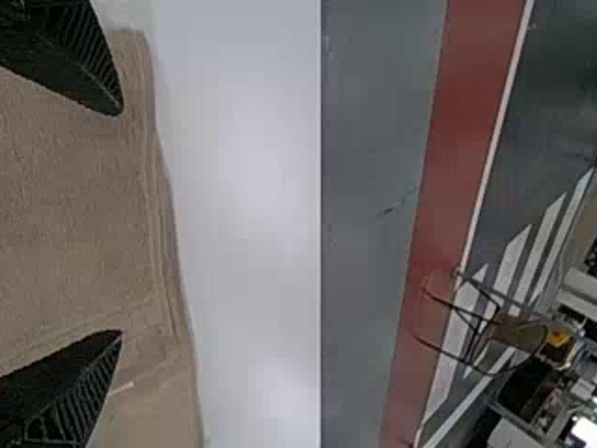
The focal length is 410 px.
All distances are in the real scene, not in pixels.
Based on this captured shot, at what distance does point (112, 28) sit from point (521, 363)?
871.8 cm

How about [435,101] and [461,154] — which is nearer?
[435,101]

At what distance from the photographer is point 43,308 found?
28.0 centimetres

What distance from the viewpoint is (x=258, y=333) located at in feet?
1.621

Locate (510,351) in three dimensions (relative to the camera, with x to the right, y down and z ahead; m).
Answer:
(3.579, 2.168, 6.926)

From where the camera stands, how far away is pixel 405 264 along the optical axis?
2.698 meters

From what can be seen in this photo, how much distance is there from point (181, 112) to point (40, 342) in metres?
0.200

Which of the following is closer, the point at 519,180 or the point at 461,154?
the point at 461,154

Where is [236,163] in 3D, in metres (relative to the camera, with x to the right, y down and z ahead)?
(-0.057, -0.055, 0.368)

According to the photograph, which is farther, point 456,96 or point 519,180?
point 519,180

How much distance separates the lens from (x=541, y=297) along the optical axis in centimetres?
641.6

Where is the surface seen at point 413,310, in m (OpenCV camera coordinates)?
(0.884, 0.672, 3.158)

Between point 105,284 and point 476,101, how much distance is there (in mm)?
2566

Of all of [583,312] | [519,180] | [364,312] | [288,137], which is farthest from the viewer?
[583,312]

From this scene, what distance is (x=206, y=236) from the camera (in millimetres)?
380

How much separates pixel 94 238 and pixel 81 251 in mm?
13

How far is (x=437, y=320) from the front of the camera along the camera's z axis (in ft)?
12.021

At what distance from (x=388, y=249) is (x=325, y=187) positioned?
839mm

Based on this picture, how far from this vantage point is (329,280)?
212.8 centimetres

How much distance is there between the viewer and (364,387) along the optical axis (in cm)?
314.4

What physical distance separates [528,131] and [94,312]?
3.683m

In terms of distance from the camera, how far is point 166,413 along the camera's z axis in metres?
0.422

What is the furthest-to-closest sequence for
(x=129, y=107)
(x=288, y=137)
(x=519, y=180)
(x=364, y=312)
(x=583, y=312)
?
(x=583, y=312)
(x=519, y=180)
(x=364, y=312)
(x=288, y=137)
(x=129, y=107)
